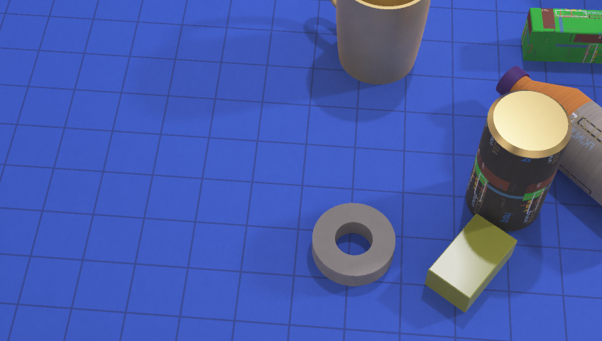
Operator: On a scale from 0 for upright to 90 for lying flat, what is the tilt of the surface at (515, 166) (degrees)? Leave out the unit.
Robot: 0
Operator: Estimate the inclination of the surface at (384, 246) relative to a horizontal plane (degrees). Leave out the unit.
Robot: 0
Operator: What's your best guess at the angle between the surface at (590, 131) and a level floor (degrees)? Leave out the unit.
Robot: 17
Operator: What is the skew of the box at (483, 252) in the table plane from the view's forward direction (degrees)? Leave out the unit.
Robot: 39
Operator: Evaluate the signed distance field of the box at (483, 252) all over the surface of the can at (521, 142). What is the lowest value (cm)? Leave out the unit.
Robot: 0.7
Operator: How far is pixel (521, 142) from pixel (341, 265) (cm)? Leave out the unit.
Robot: 17.8
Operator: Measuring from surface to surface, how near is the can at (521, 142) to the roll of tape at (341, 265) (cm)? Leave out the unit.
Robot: 7.5
